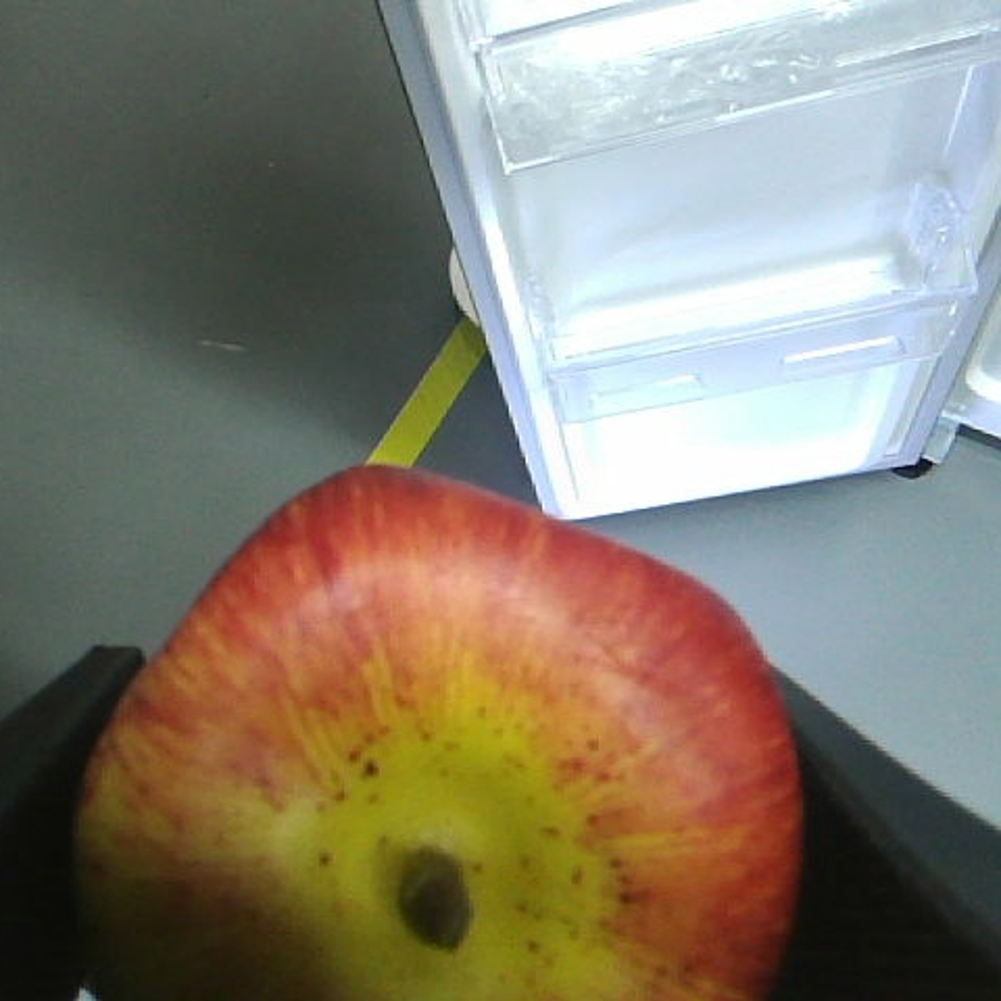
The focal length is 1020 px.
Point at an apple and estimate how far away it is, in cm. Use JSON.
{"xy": [451, 749], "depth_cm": 8.9}
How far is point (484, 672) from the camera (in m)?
0.090
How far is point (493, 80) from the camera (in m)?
0.465
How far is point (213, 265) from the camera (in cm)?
145.2
